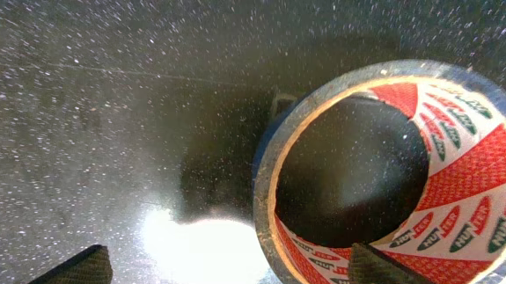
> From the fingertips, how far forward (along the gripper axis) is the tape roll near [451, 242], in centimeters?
1.1 centimeters in the pointing direction.
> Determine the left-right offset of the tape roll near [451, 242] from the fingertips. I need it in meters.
0.085 meters right, more or less.
